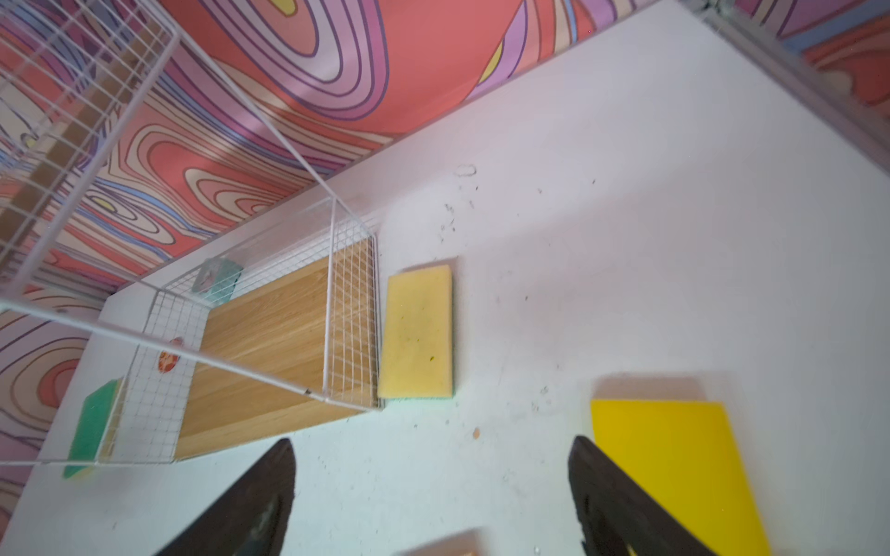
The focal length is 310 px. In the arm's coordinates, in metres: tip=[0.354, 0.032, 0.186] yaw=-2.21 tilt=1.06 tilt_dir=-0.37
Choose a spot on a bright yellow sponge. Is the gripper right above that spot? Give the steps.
Bright yellow sponge: pixel (675, 466)
Going straight down, the gripper lands at: (523, 465)
Offset right in the image ≈ 0.090 m
Offset up in the image ≈ -0.002 m
Image right, in the arm's axes = (cos(yaw), sin(yaw)) = (cos(-2.21), sin(-2.21)) = (-0.597, -0.803)
Image up, in the arm's axes = (-sin(yaw), cos(yaw)) = (0.803, -0.597)
Move = offset right × image right + offset up × image up = 0.090 × (-0.597, -0.803) + (-0.002) × (0.803, -0.597) = (-0.055, -0.071) m
Goal = tip + move = (0.354, 0.032) + (-0.055, -0.071) = (0.299, -0.039) m
Length of the move = √((-0.055)² + (-0.071)²) = 0.090 m
Lined up (within 0.02 m)? 0.090 ≥ 0.02, so no
